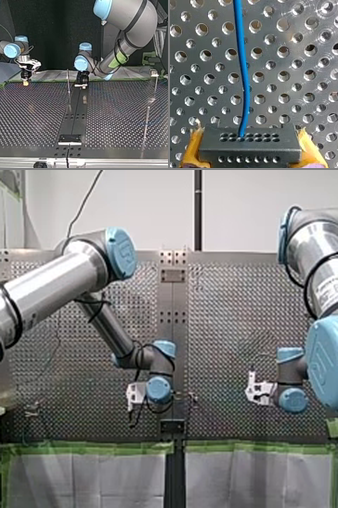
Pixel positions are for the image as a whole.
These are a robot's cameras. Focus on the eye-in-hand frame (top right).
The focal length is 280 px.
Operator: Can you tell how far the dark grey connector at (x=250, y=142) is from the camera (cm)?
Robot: It's roughly 11.5 cm from the lens.
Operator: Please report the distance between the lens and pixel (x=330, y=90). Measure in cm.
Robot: Close to 22.6 cm.
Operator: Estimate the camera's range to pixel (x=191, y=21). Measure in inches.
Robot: 8.2 in.
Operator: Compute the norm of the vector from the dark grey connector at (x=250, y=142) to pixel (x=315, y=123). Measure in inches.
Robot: The distance is about 5.4 in.
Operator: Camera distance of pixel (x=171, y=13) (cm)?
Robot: That's 20.6 cm.
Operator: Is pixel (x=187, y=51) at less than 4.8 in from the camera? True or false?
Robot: false
